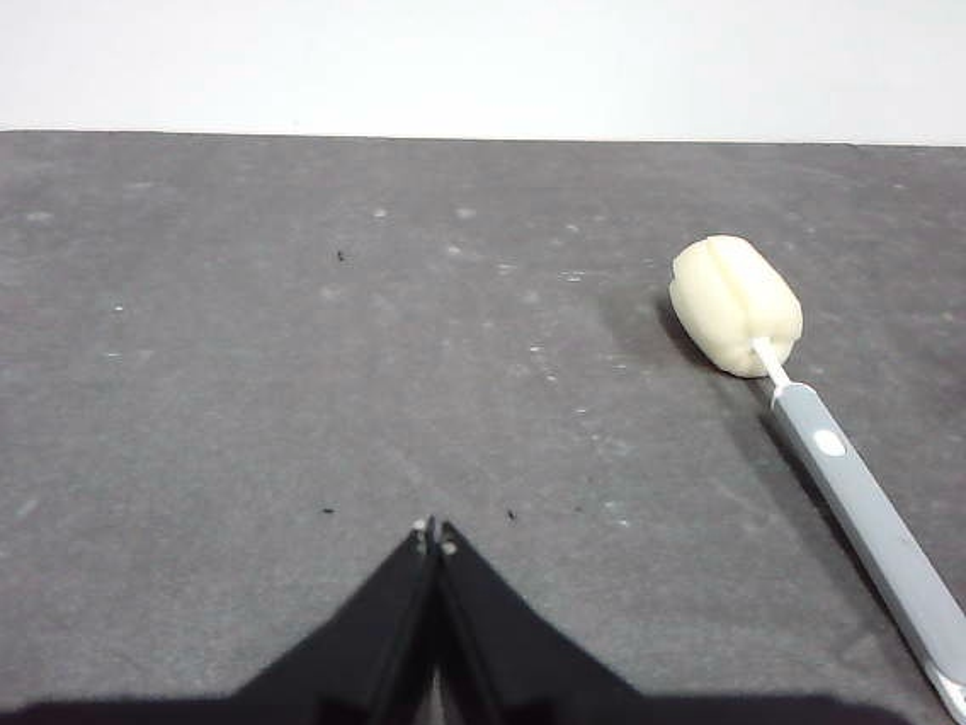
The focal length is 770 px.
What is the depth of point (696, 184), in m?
0.656
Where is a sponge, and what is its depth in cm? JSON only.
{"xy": [730, 298], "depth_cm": 39.1}
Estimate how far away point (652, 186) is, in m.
0.652
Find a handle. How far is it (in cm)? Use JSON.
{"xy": [926, 611], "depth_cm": 26.2}
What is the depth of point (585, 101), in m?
0.724
